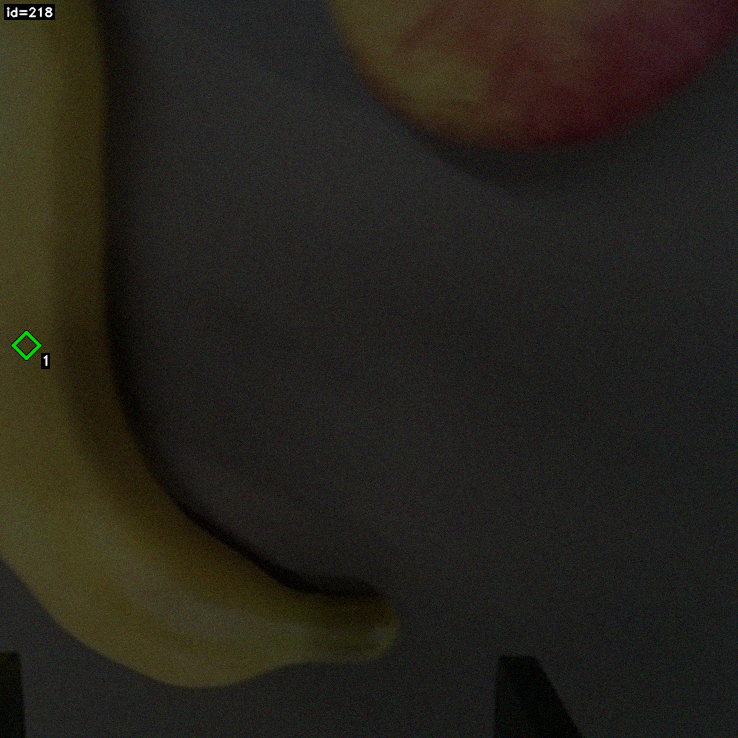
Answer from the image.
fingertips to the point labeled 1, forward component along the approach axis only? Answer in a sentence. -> To be level with the point labeled 1, the gripper must still advance 0.8 inches.
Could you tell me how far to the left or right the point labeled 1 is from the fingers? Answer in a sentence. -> Relative to the jaws, the side-to-side position of the point labeled 1 is 2.1 inches to the left.
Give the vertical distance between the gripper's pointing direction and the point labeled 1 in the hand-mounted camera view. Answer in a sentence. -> The gripper-frame vertical offset from the gripper line to the point labeled 1 comes out to 2.8 inches up.
